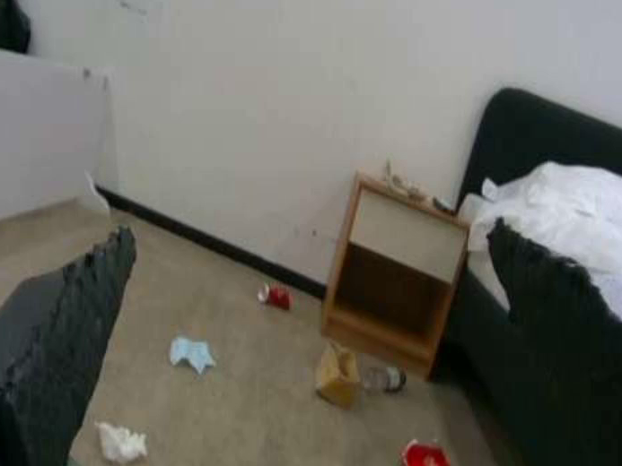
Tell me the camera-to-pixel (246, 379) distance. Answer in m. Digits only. 1.13
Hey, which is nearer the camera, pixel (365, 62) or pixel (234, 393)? pixel (234, 393)
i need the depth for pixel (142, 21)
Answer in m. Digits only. 1.75
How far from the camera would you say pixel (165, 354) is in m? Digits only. 1.09
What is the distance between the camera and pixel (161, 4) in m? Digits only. 1.74
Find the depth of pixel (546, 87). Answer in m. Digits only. 1.69
